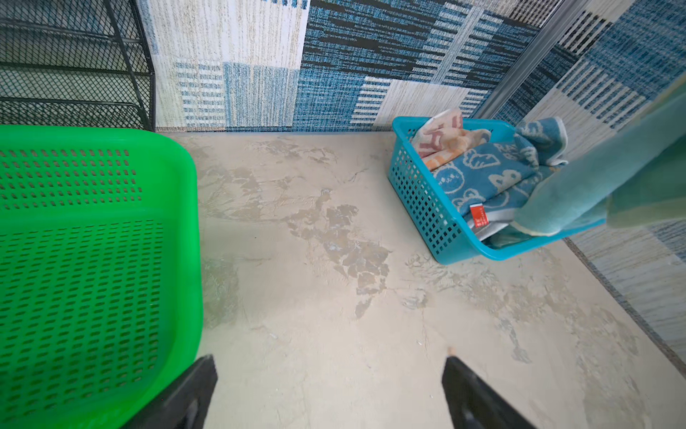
Determine the axial distance between the fingertips and the blue rabbit towel at (490, 177). Measure in centimeters. 28.6 centimetres
how far is the hand from the coral-lettered towel at (442, 136) at the finger tips
Measure in centimeters. 43.2 centimetres
Would a move to the left bring the gripper in line with the blue rabbit towel at (490, 177)? Write 1 for yes and 0 for no. 0
